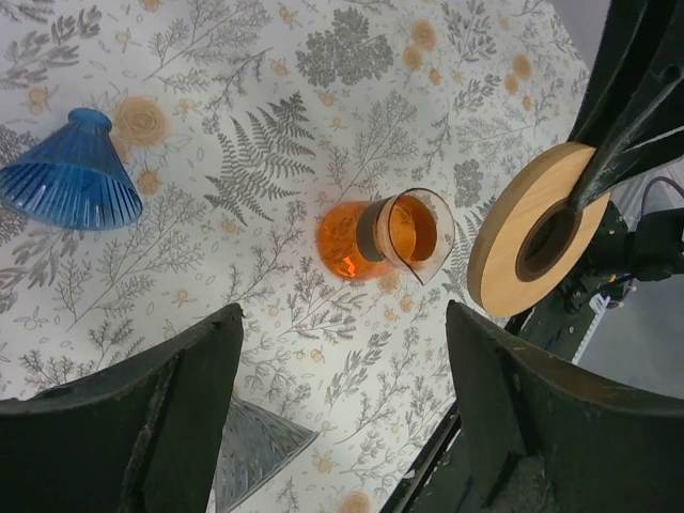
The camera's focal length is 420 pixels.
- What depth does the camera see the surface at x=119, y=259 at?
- 36.6 cm
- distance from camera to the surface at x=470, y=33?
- 57.8 cm
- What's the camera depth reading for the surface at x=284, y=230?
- 43.7 cm
